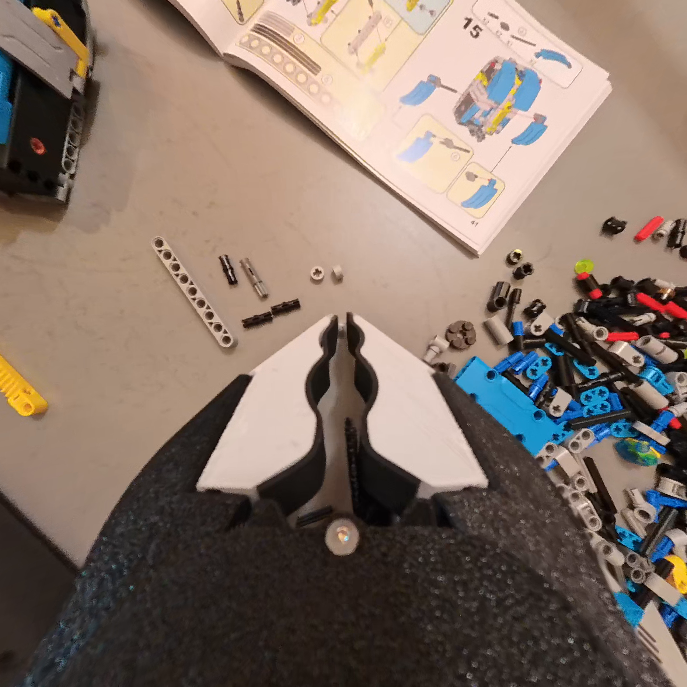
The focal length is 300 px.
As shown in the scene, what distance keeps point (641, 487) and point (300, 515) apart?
7.31 inches

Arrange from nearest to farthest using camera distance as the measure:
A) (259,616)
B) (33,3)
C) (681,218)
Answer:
(259,616) < (33,3) < (681,218)

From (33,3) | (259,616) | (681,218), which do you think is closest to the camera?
(259,616)

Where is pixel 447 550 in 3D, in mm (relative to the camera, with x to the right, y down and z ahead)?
(17, 35, 49)

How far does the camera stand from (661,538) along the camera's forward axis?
15.1 cm

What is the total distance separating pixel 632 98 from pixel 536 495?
0.795 ft

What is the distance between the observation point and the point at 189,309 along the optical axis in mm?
167

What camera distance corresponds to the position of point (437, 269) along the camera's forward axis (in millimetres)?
168

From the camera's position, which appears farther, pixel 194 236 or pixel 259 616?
pixel 194 236

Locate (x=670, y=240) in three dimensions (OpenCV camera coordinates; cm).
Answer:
(18.3, -5.8, 16.6)

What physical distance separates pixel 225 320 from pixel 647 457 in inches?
9.22

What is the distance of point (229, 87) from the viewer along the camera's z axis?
6.87 inches

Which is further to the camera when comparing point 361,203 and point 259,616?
point 361,203

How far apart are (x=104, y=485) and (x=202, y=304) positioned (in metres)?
0.111

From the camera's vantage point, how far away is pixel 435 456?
2.72 inches

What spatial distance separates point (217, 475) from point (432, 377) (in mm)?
65

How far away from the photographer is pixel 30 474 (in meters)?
0.161

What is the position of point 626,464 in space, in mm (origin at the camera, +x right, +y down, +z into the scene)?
(154, 66, 160)

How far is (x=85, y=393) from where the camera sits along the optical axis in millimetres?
164

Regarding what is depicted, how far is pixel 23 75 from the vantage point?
0.467ft

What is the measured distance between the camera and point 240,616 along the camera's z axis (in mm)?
42

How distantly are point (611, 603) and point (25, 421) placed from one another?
9.64 inches
